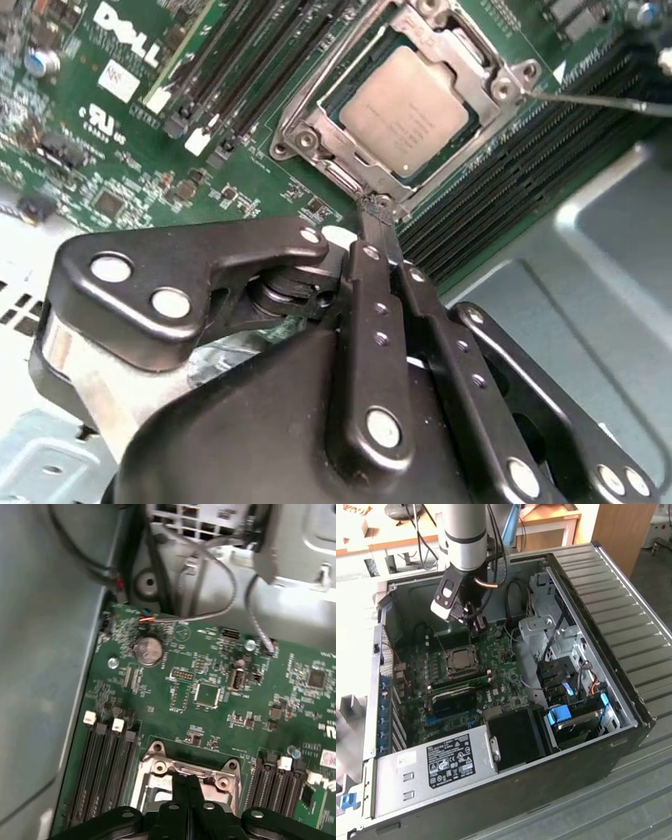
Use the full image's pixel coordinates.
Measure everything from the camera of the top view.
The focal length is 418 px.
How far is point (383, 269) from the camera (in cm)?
11.8
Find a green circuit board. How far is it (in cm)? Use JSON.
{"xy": [136, 142], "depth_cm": 18.1}
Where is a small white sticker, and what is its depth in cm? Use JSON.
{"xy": [116, 75], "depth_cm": 16.6}
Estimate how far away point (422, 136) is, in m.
0.175
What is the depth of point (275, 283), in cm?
11.2
